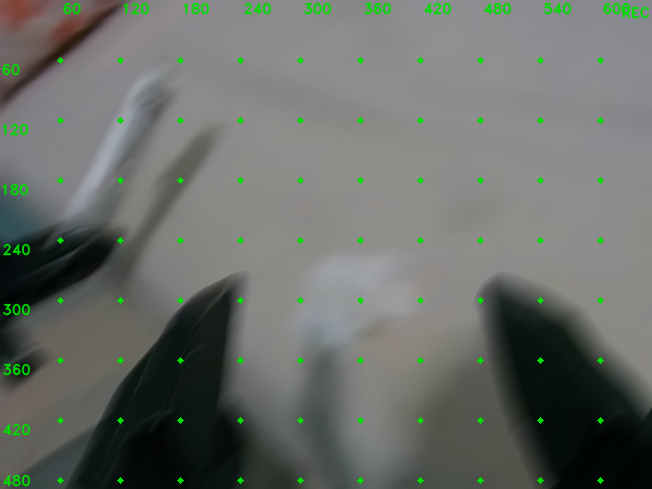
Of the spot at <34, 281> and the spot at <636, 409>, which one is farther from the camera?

the spot at <34, 281>

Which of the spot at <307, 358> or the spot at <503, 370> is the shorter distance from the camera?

the spot at <503, 370>

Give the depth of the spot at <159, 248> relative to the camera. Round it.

~25 centimeters

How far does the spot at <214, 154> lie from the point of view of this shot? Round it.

~28 centimeters

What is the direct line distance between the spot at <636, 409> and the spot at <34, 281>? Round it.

~25 centimeters

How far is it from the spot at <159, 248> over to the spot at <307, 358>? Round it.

~13 centimeters

